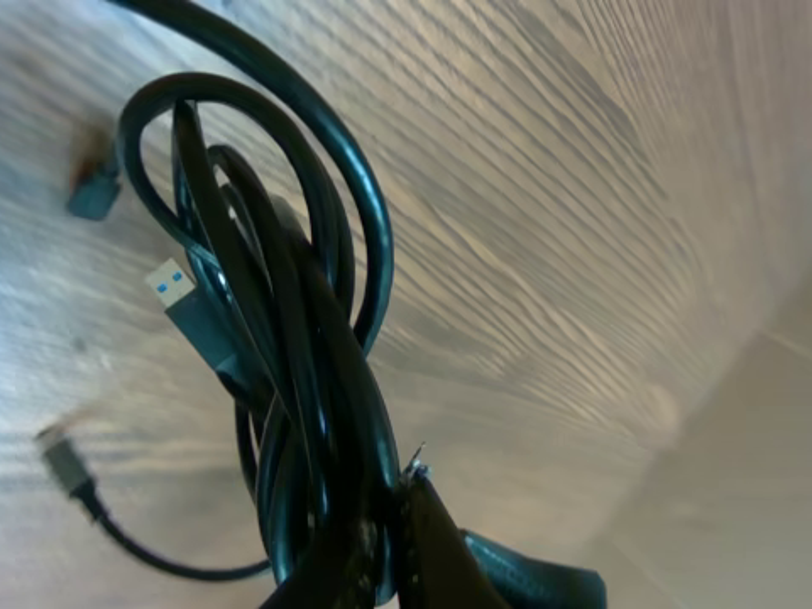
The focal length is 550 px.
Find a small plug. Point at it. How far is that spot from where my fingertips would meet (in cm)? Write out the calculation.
Where the fingertips would meet: pixel (390, 499), depth ≈ 9.5 cm
Small plug: pixel (95, 193), depth ≈ 18.9 cm
Forward = object depth − fingertip depth = 18.9 − 9.5 = 9.4 cm
Right of the fingertips ≈ -10.3 cm
Down from the fingertips ≈ -7.2 cm
Total distance = √(forward² + right² + down²) = √(9.4² + (-10.3)² + (-7.2)²) = 15.7 cm
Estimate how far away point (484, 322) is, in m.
0.371
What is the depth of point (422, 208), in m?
0.284
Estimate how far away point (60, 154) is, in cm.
17.8
